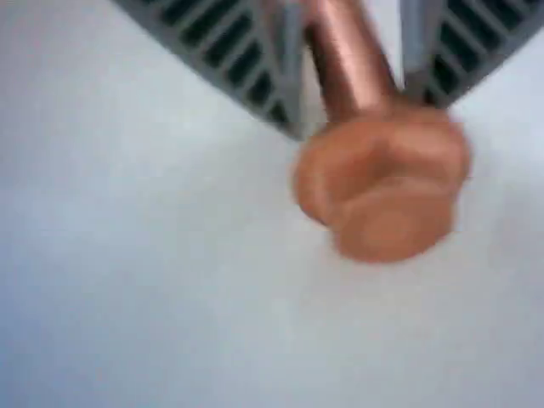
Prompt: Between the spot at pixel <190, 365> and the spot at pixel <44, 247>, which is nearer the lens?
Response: spot at pixel <44, 247>

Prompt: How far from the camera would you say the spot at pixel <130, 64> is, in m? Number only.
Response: 0.106

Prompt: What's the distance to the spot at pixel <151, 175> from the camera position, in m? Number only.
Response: 0.123

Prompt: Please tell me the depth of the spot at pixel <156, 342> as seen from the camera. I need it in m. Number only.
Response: 0.165

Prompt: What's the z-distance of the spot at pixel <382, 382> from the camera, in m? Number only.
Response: 0.158

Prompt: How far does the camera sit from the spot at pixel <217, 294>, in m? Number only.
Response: 0.146

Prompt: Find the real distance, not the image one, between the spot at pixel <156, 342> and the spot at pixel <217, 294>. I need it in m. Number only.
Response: 0.042

